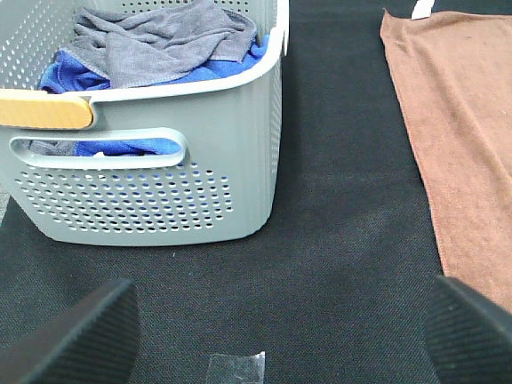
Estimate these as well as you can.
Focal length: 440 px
[INFO] viewer distance to the grey perforated basket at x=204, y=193: 35.9 cm.
[INFO] the grey perforated basket lateral side vs the fingertips: Left.
